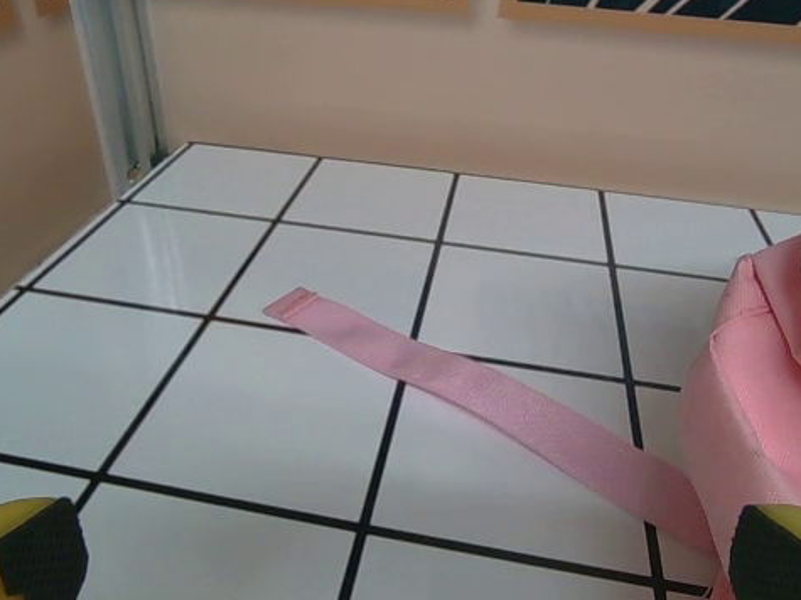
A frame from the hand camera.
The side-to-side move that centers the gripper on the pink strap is 35 millimetres right.
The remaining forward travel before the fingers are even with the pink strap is 167 millimetres.
